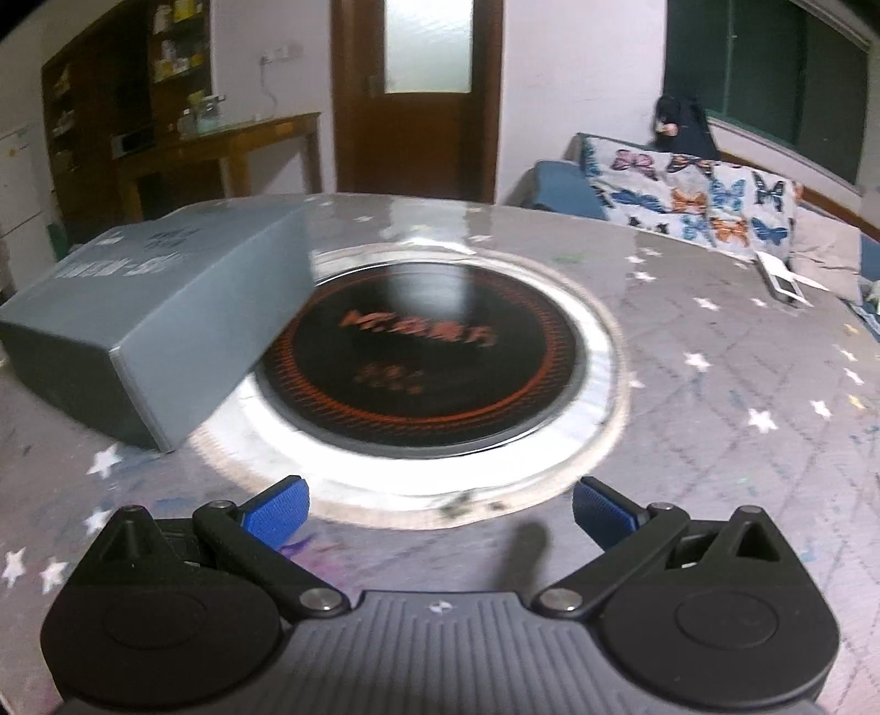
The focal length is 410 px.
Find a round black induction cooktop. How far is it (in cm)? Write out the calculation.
Location: (426, 358)
Edges: (262, 359), (586, 359)
Span in pixels = 586 - 262 = 324 px
Actual span ≈ 22.0 cm
Depth = focal length · actual span / span in pixels = 410 · 22.0 / 324 = 27.8 cm
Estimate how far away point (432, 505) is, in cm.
17.4
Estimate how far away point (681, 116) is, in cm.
132.5
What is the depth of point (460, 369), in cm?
25.5
